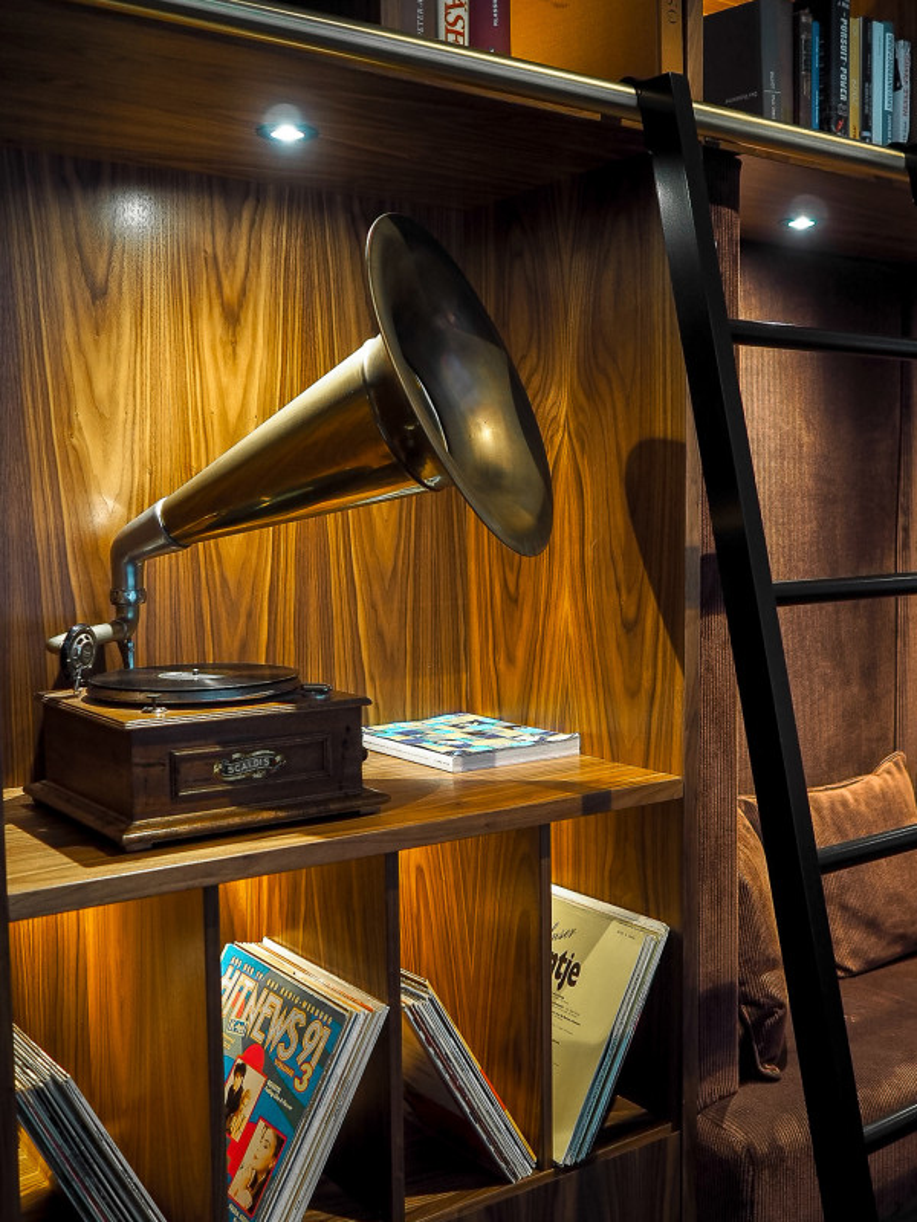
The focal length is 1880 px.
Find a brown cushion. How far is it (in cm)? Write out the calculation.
Pixel: (758, 964)
Edge pixels: (740, 808), (767, 1077)
Apparent size = √((767 - 740)² + (1077 - 808)²) = 270 px
True size ≈ 41.0 cm
Depth = focal length · true size / apparent size = 1880 · 41.0 / 270 = 285.5 cm
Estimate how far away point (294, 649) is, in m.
2.792
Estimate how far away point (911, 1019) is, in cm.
300.6
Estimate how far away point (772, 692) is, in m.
2.095
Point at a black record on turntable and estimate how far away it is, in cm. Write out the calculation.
Pixel: (193, 685)
Edge pixels: (87, 688), (298, 680)
Apparent size = √((298 - 87)² + (688 - 680)²) = 211 px
True size ≈ 26.6 cm
Depth = focal length · true size / apparent size = 1880 · 26.6 / 211 = 237.0 cm
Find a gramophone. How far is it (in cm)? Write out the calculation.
Pixel: (269, 480)
Edge pixels: (109, 837), (480, 306)
Apparent size = √((480 - 109)² + (837 - 306)²) = 648 px
True size ≈ 81.5 cm
Depth = focal length · true size / apparent size = 1880 · 81.5 / 648 = 236.5 cm
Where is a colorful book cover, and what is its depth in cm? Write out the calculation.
Pixel: (468, 741)
Edge pixels: (364, 738), (578, 744)
Apparent size = √((578 - 364)² + (744 - 738)²) = 214 px
True size ≈ 30.8 cm
Depth = focal length · true size / apparent size = 1880 · 30.8 / 214 = 270.6 cm
